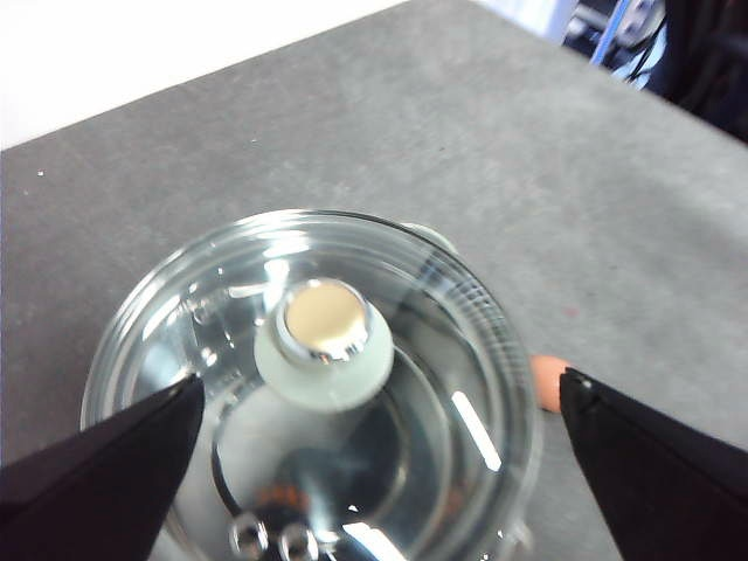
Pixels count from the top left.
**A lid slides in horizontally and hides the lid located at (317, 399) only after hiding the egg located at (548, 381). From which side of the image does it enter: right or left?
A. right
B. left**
A. right

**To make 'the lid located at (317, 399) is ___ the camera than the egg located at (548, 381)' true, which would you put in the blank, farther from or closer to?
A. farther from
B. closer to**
B. closer to

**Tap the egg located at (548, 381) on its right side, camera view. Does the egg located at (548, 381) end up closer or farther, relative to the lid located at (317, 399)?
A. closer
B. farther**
A. closer

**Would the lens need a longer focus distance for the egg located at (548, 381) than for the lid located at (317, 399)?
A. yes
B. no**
A. yes

